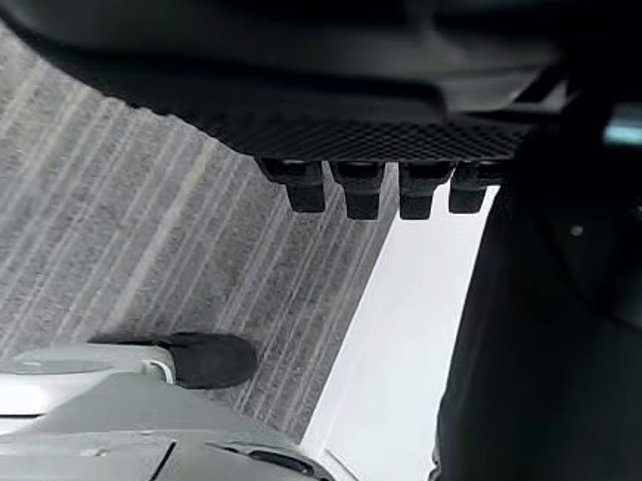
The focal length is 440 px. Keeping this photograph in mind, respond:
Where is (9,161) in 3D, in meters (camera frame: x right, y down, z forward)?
(-0.367, -0.093, 0.599)

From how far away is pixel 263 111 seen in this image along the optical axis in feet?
0.21

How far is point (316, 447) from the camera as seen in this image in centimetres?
56.4

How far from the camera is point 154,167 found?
2.082ft

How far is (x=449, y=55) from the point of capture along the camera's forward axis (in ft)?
0.17

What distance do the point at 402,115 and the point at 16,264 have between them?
25.29 inches

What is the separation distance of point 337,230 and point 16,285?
400mm

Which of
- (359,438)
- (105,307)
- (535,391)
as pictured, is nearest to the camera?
(535,391)

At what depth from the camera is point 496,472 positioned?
58mm

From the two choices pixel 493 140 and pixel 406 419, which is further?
pixel 406 419

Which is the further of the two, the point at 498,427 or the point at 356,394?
the point at 356,394

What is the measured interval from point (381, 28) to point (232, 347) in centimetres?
60.6

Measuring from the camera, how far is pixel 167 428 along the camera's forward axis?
16.4cm

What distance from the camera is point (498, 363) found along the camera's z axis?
0.188 feet

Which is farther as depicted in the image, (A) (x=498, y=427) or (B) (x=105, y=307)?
(B) (x=105, y=307)

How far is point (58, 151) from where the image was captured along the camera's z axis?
24.09 inches

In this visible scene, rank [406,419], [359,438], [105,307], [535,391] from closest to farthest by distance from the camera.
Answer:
[535,391] → [406,419] → [359,438] → [105,307]

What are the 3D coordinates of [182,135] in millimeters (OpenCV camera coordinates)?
(-184, -142, 648)

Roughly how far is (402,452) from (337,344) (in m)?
0.29

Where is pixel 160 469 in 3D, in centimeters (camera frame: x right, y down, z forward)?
(-2.6, 3.7, 7.4)

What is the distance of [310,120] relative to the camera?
6.8cm

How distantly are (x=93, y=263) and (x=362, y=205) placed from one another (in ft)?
1.82

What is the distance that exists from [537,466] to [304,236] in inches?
24.39
